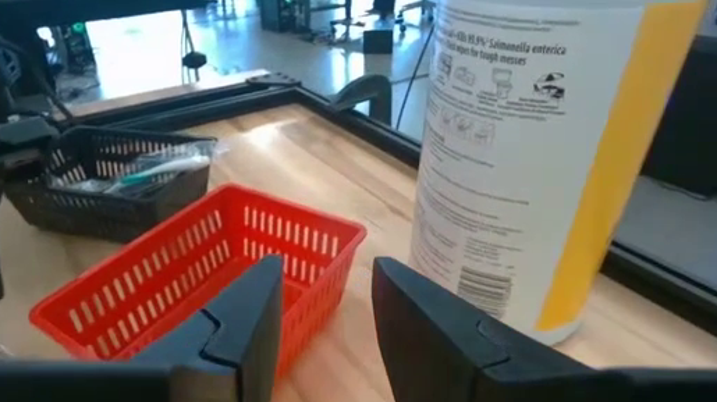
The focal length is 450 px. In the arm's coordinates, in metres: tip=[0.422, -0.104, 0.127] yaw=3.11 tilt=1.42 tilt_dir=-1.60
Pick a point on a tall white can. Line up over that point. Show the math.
Tall white can: pixel (570, 15)
Spot straight below the gripper: below the picture
Gap right in the picture ≈ 0.094 m
Gap up in the picture ≈ 0.090 m
Picture right, in the arm's axes = (cos(yaw), sin(yaw)) = (cos(3.11), sin(3.11)) = (-1.000, 0.032)
Picture up, in the arm's axes = (-sin(yaw), cos(yaw)) = (-0.032, -1.000)
Move = gap right × picture right + gap up × picture up = 0.094 × (-1.000, 0.032) + 0.090 × (-0.032, -1.000) = (-0.097, -0.087) m
Goal = tip + move = (0.422, -0.104) + (-0.097, -0.087) = (0.325, -0.191) m
Length of the move = √((-0.097)² + (-0.087)²) = 0.130 m
Lined up before the move (within 0.02 m)? 0.130 ≥ 0.02, so no
